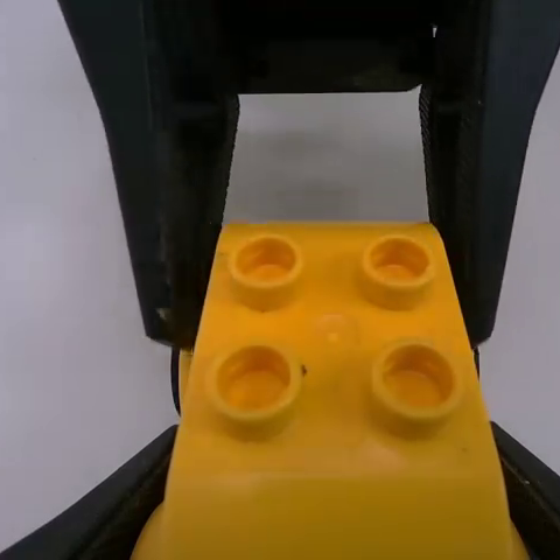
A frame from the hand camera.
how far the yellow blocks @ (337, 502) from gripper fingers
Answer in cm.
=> 5.2 centimetres
